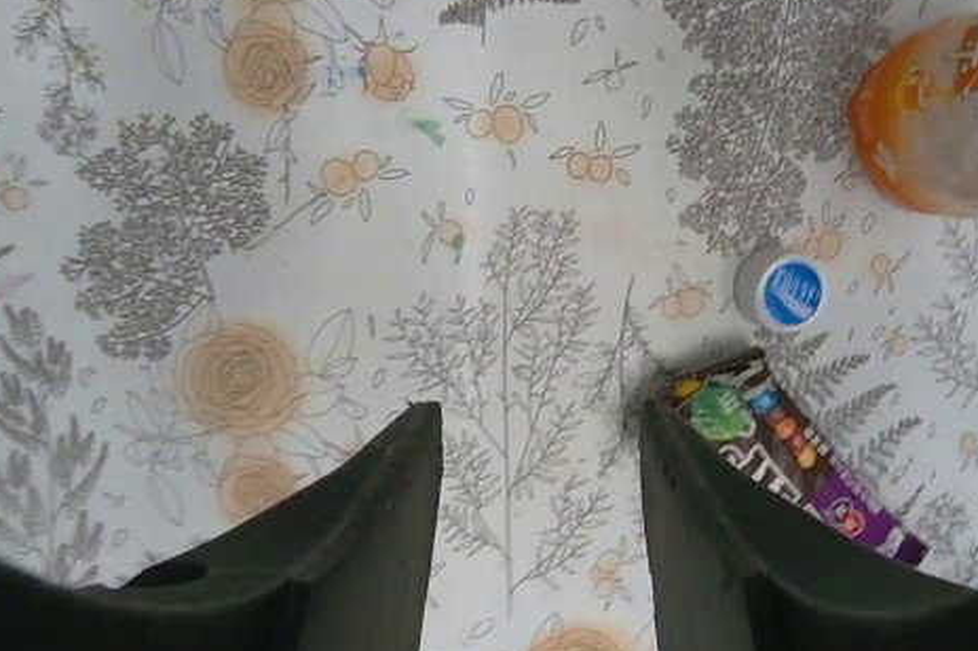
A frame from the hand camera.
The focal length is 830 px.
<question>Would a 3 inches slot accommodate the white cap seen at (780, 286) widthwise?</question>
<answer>Yes.</answer>
